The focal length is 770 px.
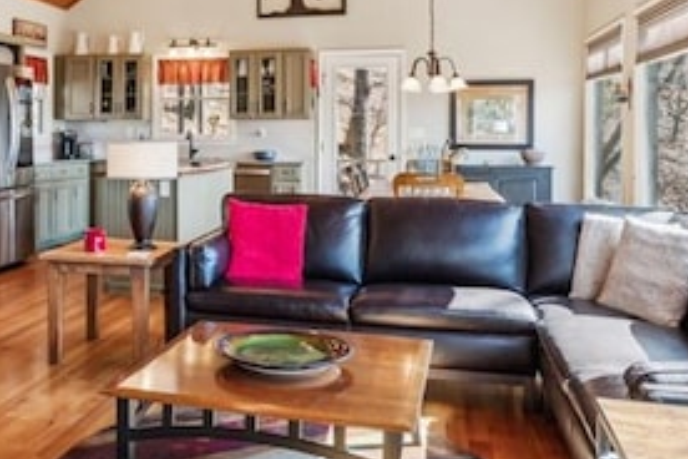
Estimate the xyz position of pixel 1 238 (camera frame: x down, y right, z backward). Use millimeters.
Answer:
(87, -3014, -6403)

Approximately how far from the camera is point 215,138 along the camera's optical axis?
8511 millimetres

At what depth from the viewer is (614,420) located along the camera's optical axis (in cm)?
166

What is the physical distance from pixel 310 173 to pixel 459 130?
5.36ft

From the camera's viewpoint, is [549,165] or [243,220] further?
[549,165]

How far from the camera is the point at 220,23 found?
27.8 feet

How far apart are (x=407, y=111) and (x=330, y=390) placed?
6263 mm

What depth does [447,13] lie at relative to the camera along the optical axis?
8.24 meters

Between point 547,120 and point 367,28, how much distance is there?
6.80 ft

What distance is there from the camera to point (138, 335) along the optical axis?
3834 millimetres

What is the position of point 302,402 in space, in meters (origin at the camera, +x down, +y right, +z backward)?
(0.50, -0.13, -2.31)

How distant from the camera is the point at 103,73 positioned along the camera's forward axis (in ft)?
27.4

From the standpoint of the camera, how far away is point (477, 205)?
14.1 ft

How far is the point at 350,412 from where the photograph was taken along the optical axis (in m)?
2.24

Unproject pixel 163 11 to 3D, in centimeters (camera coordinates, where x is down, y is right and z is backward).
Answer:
(-253, -209, -851)

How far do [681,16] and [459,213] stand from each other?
2.10m

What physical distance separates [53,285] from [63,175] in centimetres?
407

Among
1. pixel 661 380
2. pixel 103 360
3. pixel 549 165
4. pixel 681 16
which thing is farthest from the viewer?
pixel 549 165

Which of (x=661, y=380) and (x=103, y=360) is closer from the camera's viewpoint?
(x=661, y=380)

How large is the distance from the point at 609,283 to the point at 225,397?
7.22 feet

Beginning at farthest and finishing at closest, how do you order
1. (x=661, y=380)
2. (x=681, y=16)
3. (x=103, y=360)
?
1. (x=681, y=16)
2. (x=103, y=360)
3. (x=661, y=380)

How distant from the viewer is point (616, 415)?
1680 mm

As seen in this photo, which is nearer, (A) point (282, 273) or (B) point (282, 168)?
(A) point (282, 273)
